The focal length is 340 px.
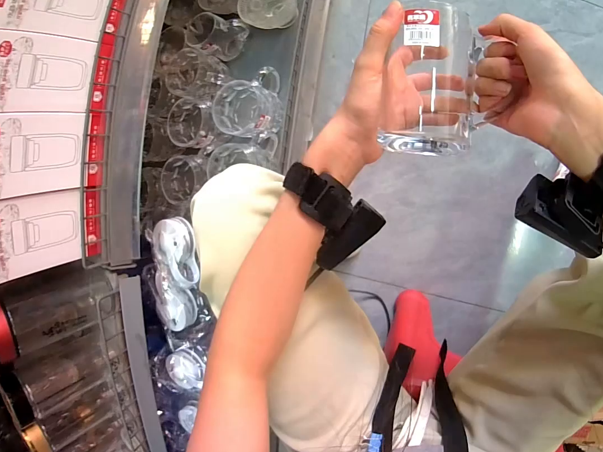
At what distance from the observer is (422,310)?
2.359 ft

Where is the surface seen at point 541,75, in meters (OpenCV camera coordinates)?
(0.143, -0.097, 0.158)

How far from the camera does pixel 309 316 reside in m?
0.349

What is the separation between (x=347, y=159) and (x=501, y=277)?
63.1 centimetres

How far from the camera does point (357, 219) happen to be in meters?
0.302

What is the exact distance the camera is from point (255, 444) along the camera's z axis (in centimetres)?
23.5

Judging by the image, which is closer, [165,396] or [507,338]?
[507,338]

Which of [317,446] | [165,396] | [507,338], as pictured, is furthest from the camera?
[165,396]

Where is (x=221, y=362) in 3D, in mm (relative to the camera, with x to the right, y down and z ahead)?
(-72, 117, 278)

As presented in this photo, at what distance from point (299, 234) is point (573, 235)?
20.7cm

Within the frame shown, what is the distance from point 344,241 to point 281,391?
188 millimetres

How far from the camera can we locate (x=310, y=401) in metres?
0.358

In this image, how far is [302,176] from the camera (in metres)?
0.255

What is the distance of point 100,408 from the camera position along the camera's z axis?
0.395m

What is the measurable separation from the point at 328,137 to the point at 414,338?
50.6 cm

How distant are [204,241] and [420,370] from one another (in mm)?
430

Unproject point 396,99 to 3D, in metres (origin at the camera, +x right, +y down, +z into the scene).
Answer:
(0.080, -0.110, 0.275)

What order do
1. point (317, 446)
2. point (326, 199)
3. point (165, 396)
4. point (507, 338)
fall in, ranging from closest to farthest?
1. point (326, 199)
2. point (507, 338)
3. point (317, 446)
4. point (165, 396)

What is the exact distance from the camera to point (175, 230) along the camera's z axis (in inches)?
19.31

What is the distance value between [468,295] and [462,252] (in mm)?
105

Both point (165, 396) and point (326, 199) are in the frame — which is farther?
point (165, 396)

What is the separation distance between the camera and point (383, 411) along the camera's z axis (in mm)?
396
